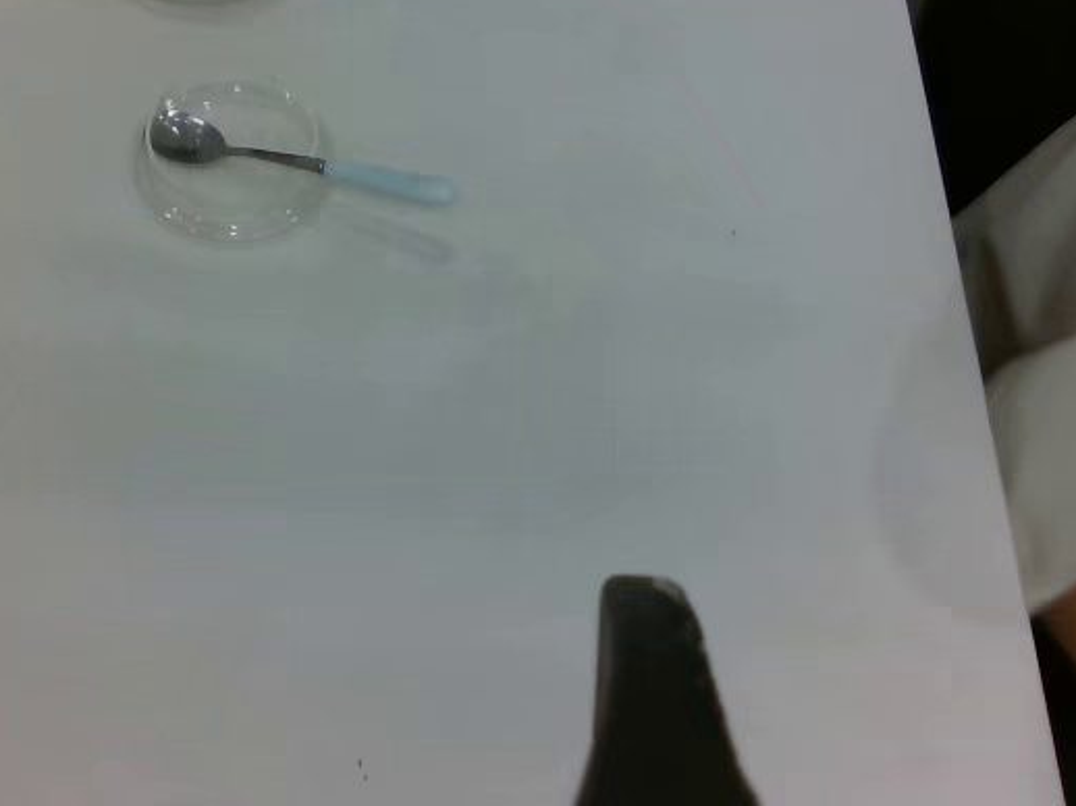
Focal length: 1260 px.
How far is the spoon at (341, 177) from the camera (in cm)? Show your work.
Physical span ≈ 13.7 cm
Opposite edges: (148, 127), (448, 205)
Span in the image = sqrt((448 - 148)^2 + (205 - 127)^2) = 310 px
Distance from the camera = focal length * physical span / span in the image = 1260 * 13.7 / 310 = 55.7 cm
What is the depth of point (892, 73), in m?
0.62
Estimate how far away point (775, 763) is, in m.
0.45
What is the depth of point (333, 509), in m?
0.48
